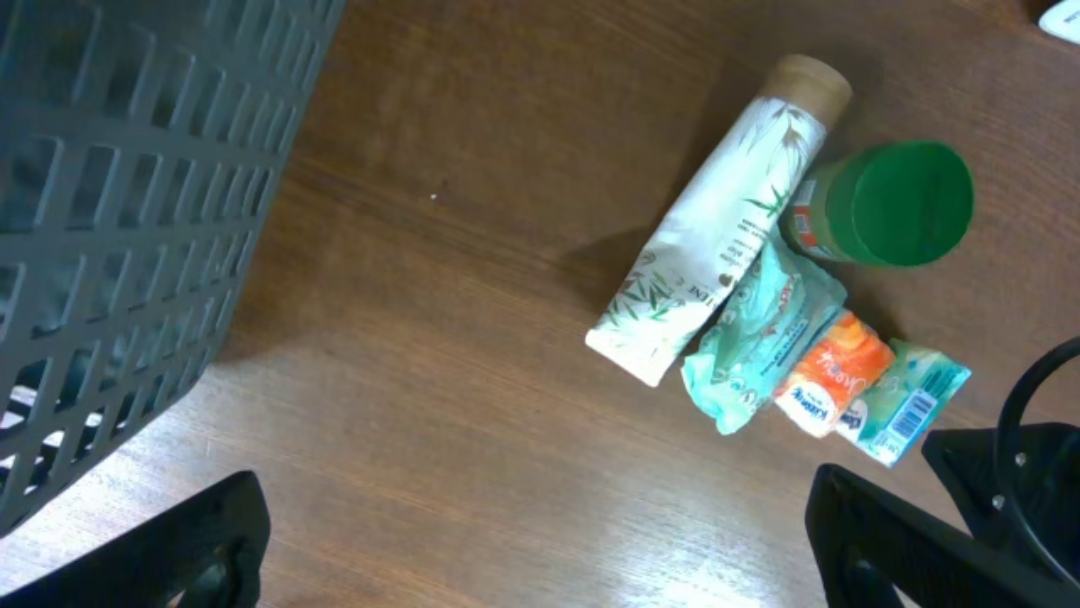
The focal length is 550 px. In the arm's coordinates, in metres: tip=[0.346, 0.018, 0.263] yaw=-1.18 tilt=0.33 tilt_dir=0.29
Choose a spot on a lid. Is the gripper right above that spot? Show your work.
Lid: pixel (901, 195)
Where the gripper would land: (525, 304)
Offset right in the image ≈ 0.192 m
Offset up in the image ≈ 0.069 m
Image right, in the arm's axes = (cos(yaw), sin(yaw)) = (cos(-1.18), sin(-1.18)) = (0.381, -0.925)
Image up, in the arm's axes = (-sin(yaw), cos(yaw)) = (0.925, 0.381)
Move = offset right · image right + offset up · image up = 0.192 · (0.381, -0.925) + 0.069 · (0.925, 0.381) = (0.137, -0.151) m
New position = tip + move = (0.346, 0.018) + (0.137, -0.151) = (0.483, -0.133) m
Length of the move = √(0.137² + (-0.151)²) = 0.204 m
Lined up (within 0.02 m)? 0.204 ≥ 0.02, so no
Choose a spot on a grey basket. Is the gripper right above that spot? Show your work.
Grey basket: pixel (156, 90)
Where the gripper would land: (525, 304)
Offset right in the image ≈ -0.119 m
Offset up in the image ≈ 0.089 m
Image right, in the arm's axes = (cos(yaw), sin(yaw)) = (cos(-1.18), sin(-1.18)) = (0.381, -0.925)
Image up, in the arm's axes = (-sin(yaw), cos(yaw)) = (0.925, 0.381)
Move = offset right · image right + offset up · image up = -0.119 · (0.381, -0.925) + 0.089 · (0.925, 0.381) = (0.037, 0.144) m
New position = tip + move = (0.346, 0.018) + (0.037, 0.144) = (0.383, 0.162) m
Length of the move = √(0.037² + 0.144²) = 0.149 m
Lined up (within 0.02 m)? 0.149 ≥ 0.02, so no
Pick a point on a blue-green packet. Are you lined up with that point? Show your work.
Blue-green packet: pixel (890, 414)
Where the gripper would land: (525, 304)
Offset right in the image ≈ 0.224 m
Offset up in the image ≈ -0.060 m
Image right, in the arm's axes = (cos(yaw), sin(yaw)) = (cos(-1.18), sin(-1.18)) = (0.381, -0.925)
Image up, in the arm's axes = (-sin(yaw), cos(yaw)) = (0.925, 0.381)
Move = offset right · image right + offset up · image up = 0.224 · (0.381, -0.925) + (-0.060) · (0.925, 0.381) = (0.030, -0.230) m
New position = tip + move = (0.346, 0.018) + (0.030, -0.230) = (0.376, -0.212) m
Length of the move = √(0.030² + (-0.230)²) = 0.232 m
Lined up (within 0.02 m)? 0.232 ≥ 0.02, so no
